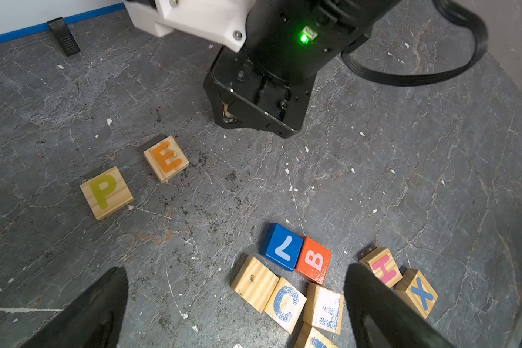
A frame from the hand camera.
Operator: The gripper must shift which way to line up with the wooden block at pixel [105, 190], left or right?
Robot: left
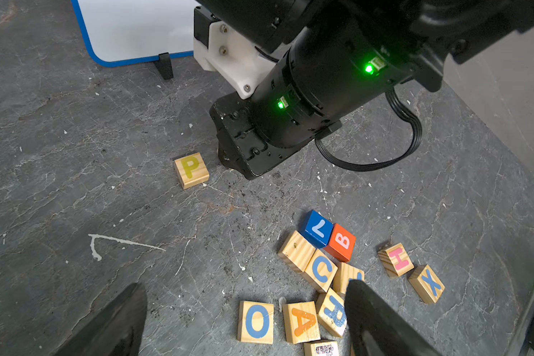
Operator: The gripper must shift which way to line up with the wooden block at pixel [193, 173], left or right?
Robot: left
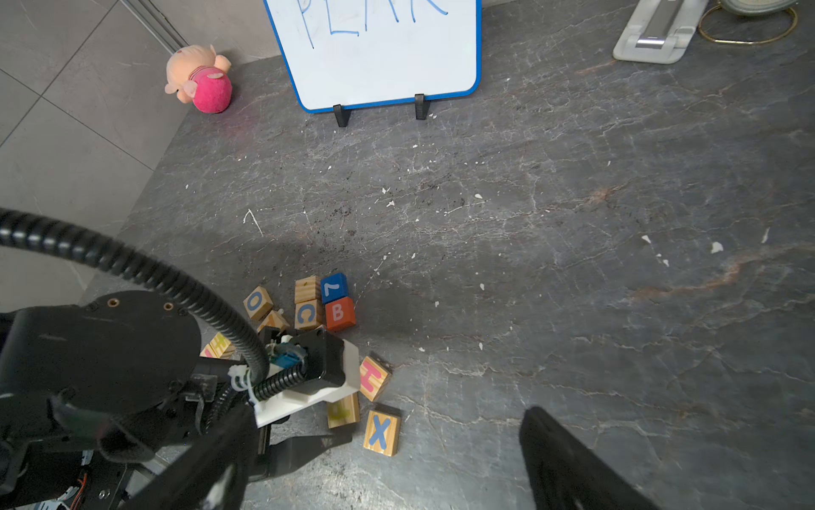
Operator: The gripper must shift which way to line up with the wooden block at pixel [383, 423], left or right?
Robot: left
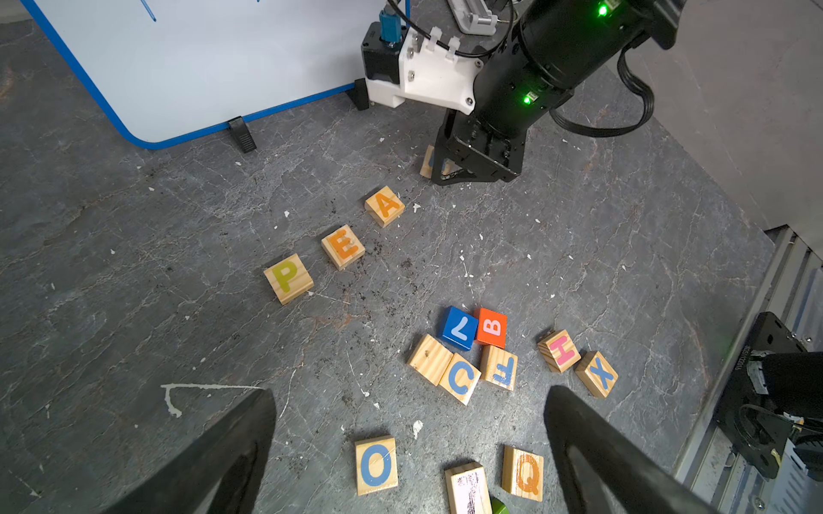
Operator: The gripper must shift which way to line up with the wooden block at pixel [287, 275], left or right?
Robot: left
